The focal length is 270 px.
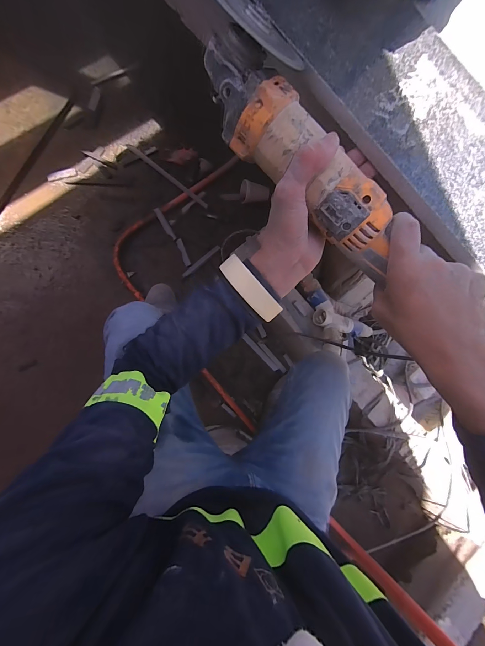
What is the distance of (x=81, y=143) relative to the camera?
101.0 centimetres

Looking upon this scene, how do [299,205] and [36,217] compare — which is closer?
[299,205]

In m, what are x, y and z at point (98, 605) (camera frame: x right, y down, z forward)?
(-0.078, 0.152, 0.146)

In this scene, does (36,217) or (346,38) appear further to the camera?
(36,217)

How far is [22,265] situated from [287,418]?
37.67 inches

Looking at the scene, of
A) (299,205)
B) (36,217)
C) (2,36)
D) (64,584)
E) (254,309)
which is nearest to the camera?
(64,584)

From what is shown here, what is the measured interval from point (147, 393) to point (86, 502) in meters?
0.12

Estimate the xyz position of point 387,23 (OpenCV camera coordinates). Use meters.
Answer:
(0.155, -0.320, 0.290)

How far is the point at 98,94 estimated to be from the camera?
1011mm

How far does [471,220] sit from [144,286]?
0.89 m

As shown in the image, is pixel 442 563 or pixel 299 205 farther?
pixel 442 563

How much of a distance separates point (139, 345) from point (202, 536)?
0.671ft

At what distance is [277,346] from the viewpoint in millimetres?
1003

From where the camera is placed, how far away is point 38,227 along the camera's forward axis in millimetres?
919

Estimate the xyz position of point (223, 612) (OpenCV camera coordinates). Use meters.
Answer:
(-0.011, 0.173, 0.162)

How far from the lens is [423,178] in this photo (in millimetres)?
272

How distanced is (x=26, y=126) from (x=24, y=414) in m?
0.99

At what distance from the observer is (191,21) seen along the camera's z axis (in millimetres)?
427

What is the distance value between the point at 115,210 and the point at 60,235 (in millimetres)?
201

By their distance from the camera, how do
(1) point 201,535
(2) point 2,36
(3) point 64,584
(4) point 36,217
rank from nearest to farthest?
1. (3) point 64,584
2. (1) point 201,535
3. (4) point 36,217
4. (2) point 2,36

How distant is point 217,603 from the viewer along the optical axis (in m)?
0.17

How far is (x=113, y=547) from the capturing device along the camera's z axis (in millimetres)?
174

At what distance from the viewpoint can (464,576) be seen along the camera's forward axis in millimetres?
796
